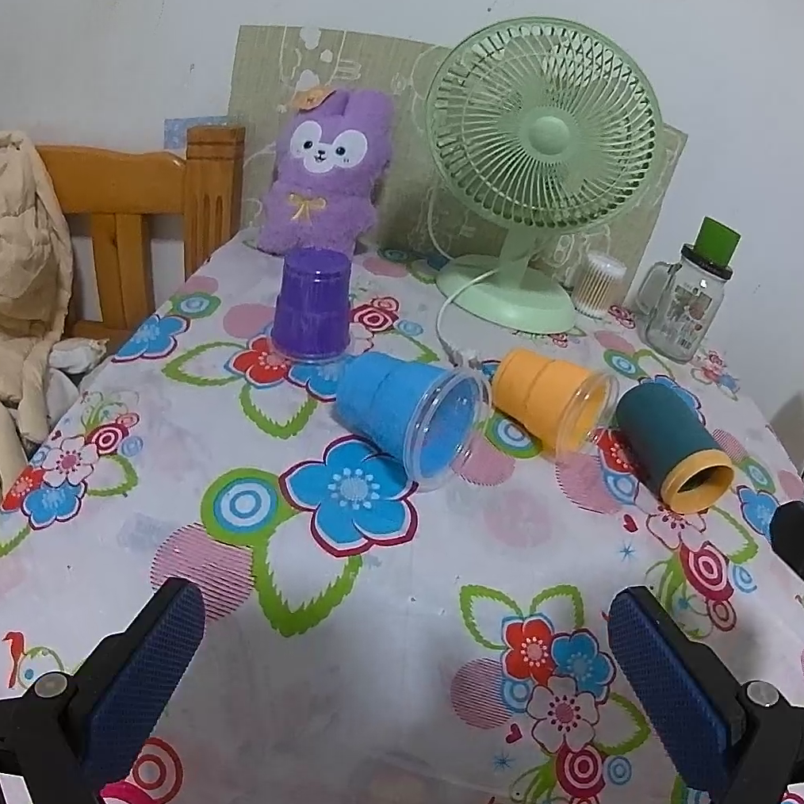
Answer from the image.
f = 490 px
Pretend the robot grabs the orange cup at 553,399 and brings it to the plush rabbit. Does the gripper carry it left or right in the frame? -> left
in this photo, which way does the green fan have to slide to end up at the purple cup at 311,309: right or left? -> left
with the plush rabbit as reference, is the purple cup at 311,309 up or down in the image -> down
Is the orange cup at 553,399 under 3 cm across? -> no
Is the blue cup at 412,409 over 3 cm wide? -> yes
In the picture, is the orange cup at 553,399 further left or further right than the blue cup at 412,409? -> right
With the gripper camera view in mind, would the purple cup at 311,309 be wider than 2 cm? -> yes
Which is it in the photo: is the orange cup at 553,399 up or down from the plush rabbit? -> down
